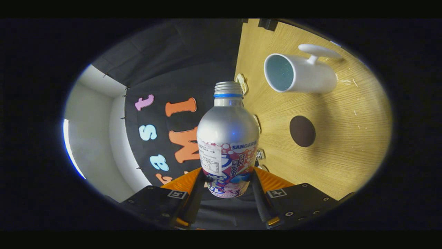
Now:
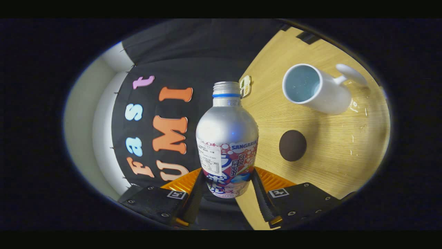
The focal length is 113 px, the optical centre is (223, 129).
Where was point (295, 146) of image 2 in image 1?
[304, 130]
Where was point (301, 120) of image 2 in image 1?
[301, 105]
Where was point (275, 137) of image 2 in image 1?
[284, 126]
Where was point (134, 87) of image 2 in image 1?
[138, 109]
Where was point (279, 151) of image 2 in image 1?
[292, 139]
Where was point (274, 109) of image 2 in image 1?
[275, 99]
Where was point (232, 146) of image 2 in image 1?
moved
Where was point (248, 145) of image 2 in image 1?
moved
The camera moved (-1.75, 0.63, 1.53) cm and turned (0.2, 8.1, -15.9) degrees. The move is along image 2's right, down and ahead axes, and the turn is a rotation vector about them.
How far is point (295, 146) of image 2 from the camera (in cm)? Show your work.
Same point in image 1: (304, 130)
Lens distortion: too large to triangulate
Depth ≈ 19.3 cm
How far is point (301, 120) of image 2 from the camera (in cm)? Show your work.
Same point in image 1: (301, 105)
Lens distortion: too large to triangulate
Depth ≈ 18.1 cm
